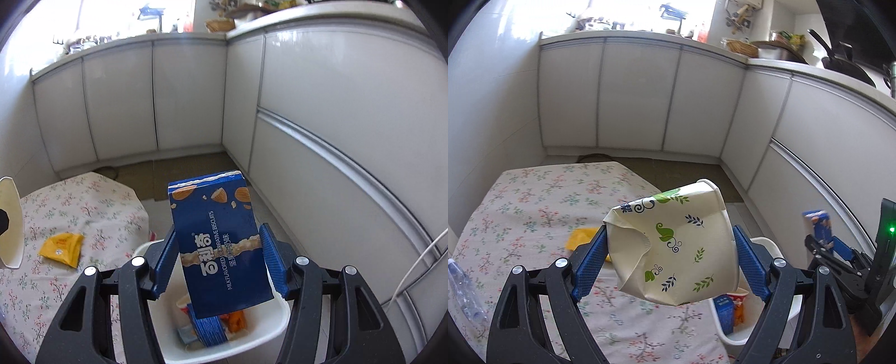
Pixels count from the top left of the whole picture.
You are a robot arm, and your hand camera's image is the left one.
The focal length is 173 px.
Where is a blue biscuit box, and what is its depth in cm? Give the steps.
Pixel: (219, 252)
Edge pixels: (178, 252), (259, 235)
Span in the image = √((259 - 178)² + (252 - 235)²) = 83 px
True span ≈ 5.2 cm
Distance = focal length · true span / span in the image = 173 · 5.2 / 83 = 10.8 cm
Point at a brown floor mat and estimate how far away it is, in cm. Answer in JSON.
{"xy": [179, 174], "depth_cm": 92.7}
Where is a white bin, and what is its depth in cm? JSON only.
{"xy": [280, 322], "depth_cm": 18.5}
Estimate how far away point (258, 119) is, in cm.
62.5
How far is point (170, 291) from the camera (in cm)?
34.6
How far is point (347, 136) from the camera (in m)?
0.281
